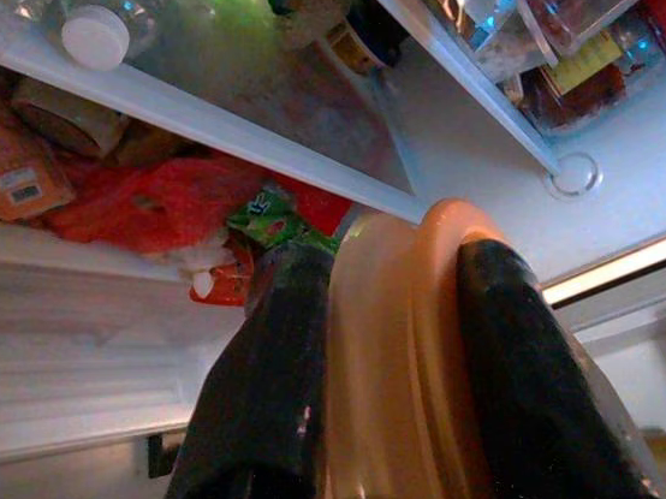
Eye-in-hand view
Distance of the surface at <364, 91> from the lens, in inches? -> Looks like 26 in.
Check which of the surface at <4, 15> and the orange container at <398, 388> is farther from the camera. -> Probably the surface at <4, 15>.
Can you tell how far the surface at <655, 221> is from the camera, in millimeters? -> Close to 479 mm.
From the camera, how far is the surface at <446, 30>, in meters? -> The camera is 0.33 m from the surface at <446, 30>.
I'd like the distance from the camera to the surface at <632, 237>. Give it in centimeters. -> It's 49 cm away.
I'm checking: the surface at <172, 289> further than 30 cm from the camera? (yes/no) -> Yes
